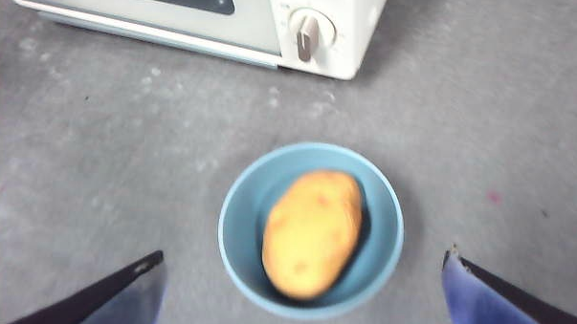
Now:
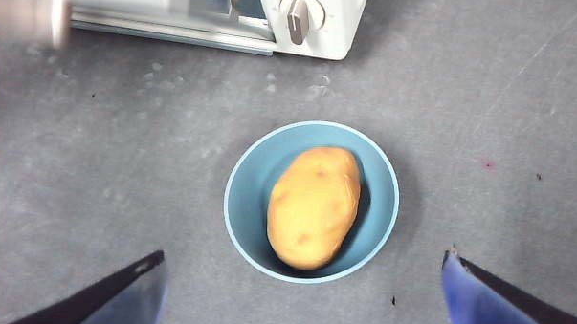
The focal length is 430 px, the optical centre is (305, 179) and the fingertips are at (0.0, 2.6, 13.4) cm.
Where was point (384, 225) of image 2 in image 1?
[384, 256]
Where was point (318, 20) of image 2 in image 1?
[328, 38]
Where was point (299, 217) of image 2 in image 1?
[297, 244]
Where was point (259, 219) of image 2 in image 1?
[254, 242]
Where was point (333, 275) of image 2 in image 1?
[328, 306]
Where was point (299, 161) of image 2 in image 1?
[299, 184]
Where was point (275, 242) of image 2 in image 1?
[269, 268]
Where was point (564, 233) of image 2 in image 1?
[567, 273]
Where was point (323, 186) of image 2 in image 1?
[324, 214]
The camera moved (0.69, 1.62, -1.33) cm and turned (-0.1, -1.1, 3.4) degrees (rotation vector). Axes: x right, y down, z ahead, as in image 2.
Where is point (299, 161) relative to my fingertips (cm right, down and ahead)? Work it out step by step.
In image 1: (299, 184)
Lens distortion: small
With the camera's turn undone = (299, 184) rotated by (0.1, 1.1, -3.4) degrees = (308, 183)
Shift in y = 183 - 161 = 22 px
Pixels from centre = 183 - 179 = 4 px
Depth = (focal length · move down - pixels from centre · move ahead) / shift = (430 · 1.62 - 4 · (-1.33)) / 22 = (696.6 - (-5.32)) / 22 = 701.92 / 22 = 31.9 cm
Right of the camera = (x - centre x) · depth / focal length = (299 - 305) · 31.9 / 430 = -0.4 cm
Down from the camera = (y - centre y) · depth / focal length = (161 - 179) · 31.9 / 430 = -1.3 cm
Offset = (right, down, depth) - fingertips = (-0.4, -1.3, 31.9) - (0.0, 2.6, 13.4) = (-0.4, -3.9, 18.5) cm
Between the fingers? no
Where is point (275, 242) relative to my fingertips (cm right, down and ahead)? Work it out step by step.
In image 1: (269, 268)
Lens distortion: small
With the camera's turn undone = (269, 268) rotated by (0.1, 1.1, -3.4) degrees = (283, 269)
Shift in y = 269 - 242 = 27 px
Pixels from centre = 269 - 179 = 90 px
Depth = (focal length · move down - pixels from centre · move ahead) / shift = (430 · 1.62 - 90 · (-1.33)) / 27 = (696.6 - (-119.7)) / 27 = 816.3 / 27 = 30.2 cm
Right of the camera = (x - centre x) · depth / focal length = (275 - 305) · 30.2 / 430 = -2.1 cm
Down from the camera = (y - centre y) · depth / focal length = (242 - 179) · 30.2 / 430 = 4.4 cm
Offset = (right, down, depth) - fingertips = (-2.1, 4.4, 30.2) - (0.0, 2.6, 13.4) = (-2.1, 1.8, 16.8) cm
Between the fingers? no
